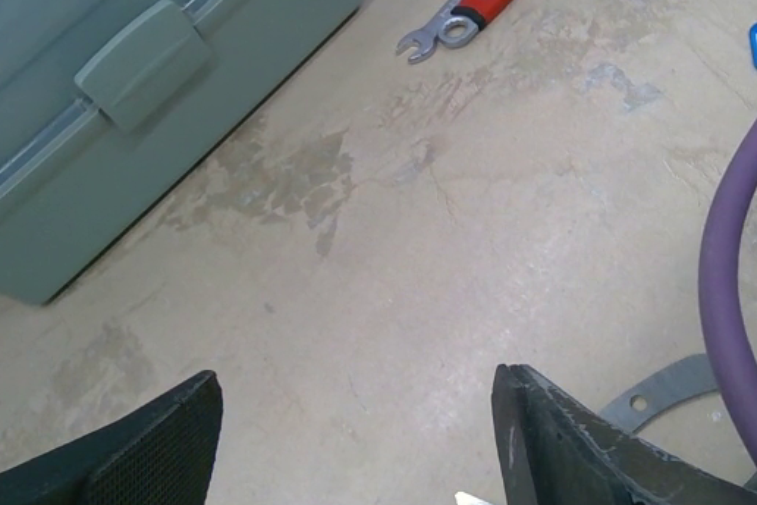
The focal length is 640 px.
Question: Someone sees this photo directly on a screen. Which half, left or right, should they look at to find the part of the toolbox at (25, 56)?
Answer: Left

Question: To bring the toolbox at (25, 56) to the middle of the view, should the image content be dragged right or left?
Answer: Right

